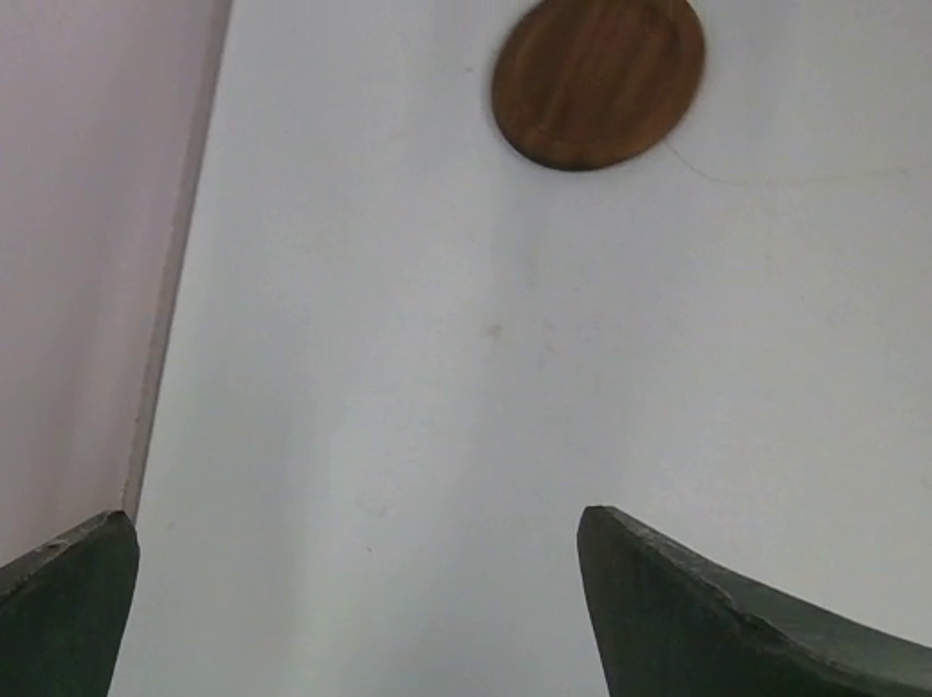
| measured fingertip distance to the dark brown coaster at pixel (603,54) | 275 mm. |
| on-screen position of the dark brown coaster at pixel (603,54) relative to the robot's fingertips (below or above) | Above. |
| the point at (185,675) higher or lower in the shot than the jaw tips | Lower. |
